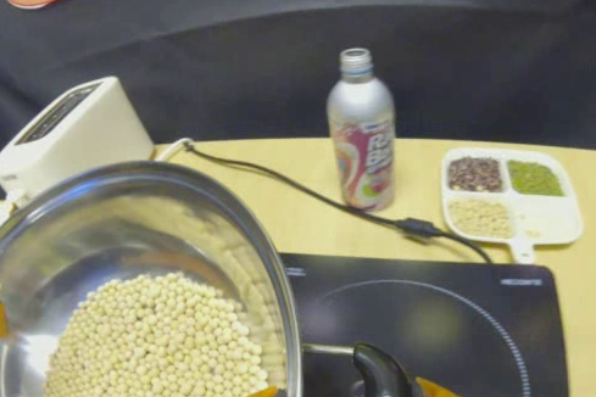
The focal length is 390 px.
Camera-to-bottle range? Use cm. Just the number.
33.8
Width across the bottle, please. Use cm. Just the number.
6.2
